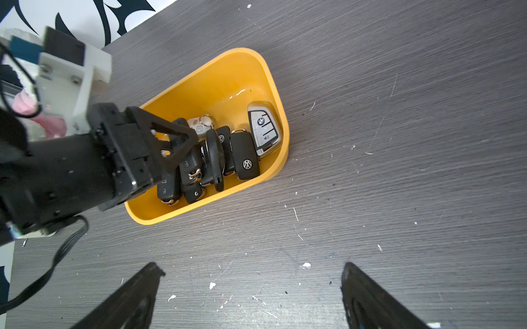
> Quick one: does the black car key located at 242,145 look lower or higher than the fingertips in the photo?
In the photo, the black car key located at 242,145 appears higher than the fingertips.
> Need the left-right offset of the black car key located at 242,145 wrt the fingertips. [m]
It comes to 0.020 m to the left.
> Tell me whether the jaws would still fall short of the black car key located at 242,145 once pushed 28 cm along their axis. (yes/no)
No.
